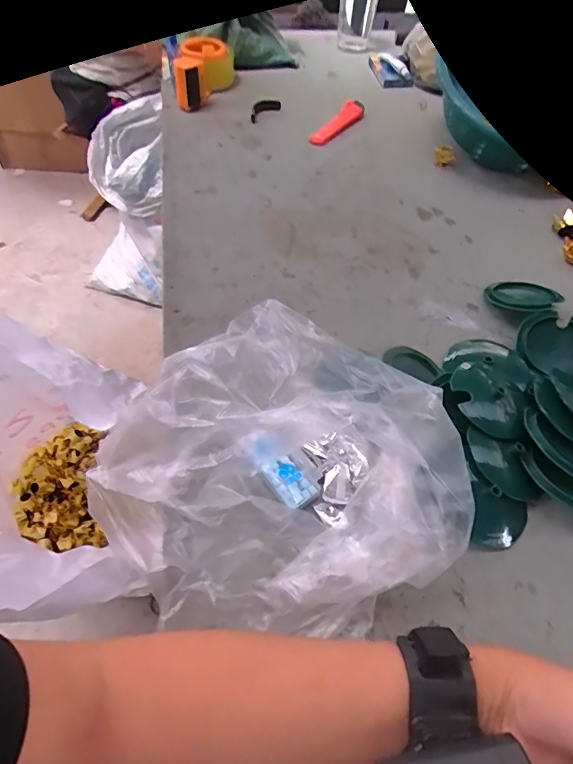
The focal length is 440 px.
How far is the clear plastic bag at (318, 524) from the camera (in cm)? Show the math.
Edge pixels: (87, 474), (469, 474)
True size ≈ 25.9 cm
Size in the image = 469 − 87 = 382 px
Distance = focal length × true size / size in the image = 440 × 25.9 / 382 = 29.8 cm
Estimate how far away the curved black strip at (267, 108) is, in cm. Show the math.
Edge pixels: (250, 118), (280, 102)
True size ≈ 5.2 cm
Size in the image = √((280 − 250)² + (118 − 102)²) = 34 px
Distance = focal length × true size / size in the image = 440 × 5.2 / 34 = 67.3 cm
